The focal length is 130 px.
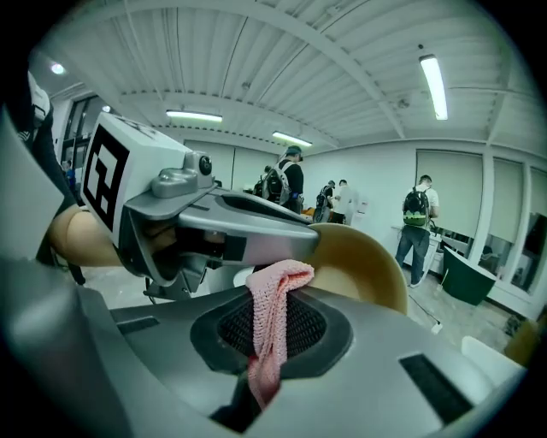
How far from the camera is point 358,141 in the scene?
2.83 m

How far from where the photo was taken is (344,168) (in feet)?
11.30

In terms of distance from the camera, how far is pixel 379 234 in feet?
8.72

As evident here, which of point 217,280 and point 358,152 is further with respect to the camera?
point 358,152

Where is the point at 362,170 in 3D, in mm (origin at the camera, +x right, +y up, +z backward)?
(2379, 1281, -2973)

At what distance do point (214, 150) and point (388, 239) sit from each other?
5494 mm

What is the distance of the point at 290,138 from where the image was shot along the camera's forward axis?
117.06 inches

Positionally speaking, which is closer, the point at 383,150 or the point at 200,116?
the point at 200,116

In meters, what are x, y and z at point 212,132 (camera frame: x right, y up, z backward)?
(-2.037, 2.828, -3.552)

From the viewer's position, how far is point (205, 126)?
10.341ft

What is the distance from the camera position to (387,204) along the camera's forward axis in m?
2.51

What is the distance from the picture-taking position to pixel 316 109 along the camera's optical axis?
213.2cm

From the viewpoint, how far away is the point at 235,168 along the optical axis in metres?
4.37

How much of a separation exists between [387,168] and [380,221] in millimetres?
1315

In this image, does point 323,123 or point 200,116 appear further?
point 323,123

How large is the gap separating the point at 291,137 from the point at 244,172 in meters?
2.21

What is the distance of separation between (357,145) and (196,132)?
194.82 inches

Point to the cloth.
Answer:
(272,334)
